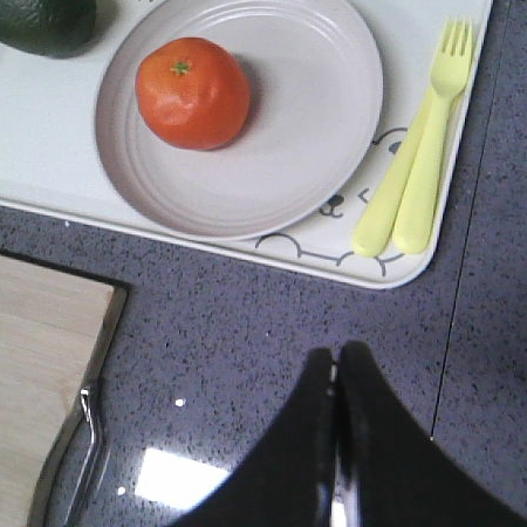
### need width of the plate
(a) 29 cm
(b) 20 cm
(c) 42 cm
(b)

